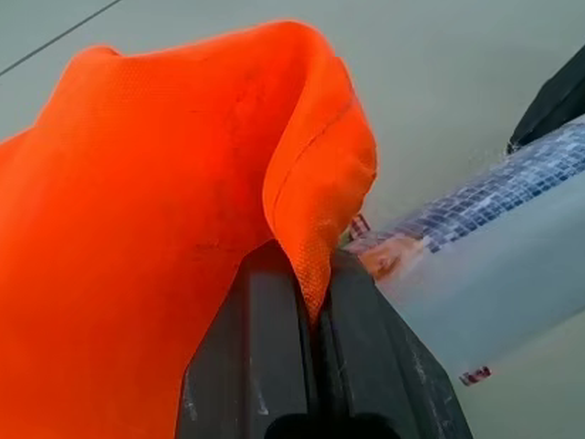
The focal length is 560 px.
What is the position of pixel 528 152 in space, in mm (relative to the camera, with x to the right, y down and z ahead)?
(54, -15, 133)

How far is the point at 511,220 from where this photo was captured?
11.4cm

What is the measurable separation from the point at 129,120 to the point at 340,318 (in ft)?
0.192

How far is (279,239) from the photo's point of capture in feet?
0.276

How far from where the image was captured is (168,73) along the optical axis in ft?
0.342

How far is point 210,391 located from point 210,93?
0.061 m

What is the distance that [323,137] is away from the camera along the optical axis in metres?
0.091

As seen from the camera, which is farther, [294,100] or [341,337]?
[294,100]

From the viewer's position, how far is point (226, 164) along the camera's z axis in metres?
0.106

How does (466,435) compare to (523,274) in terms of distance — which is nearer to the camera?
(466,435)

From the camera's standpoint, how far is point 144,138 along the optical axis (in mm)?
104

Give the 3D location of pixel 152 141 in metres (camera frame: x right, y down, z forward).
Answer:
(-0.027, -0.015, 0.104)

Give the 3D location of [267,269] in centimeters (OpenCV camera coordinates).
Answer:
(-0.4, 0.7, 7.8)

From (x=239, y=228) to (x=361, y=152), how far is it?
2.7 cm

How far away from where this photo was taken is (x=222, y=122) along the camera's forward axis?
0.106 m

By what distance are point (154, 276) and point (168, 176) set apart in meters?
0.019

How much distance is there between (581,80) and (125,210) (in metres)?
0.122

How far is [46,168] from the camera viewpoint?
0.102 metres

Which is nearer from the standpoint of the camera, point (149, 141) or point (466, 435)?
point (466, 435)

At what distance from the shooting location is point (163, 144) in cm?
10.5

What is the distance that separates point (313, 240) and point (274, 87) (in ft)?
0.124
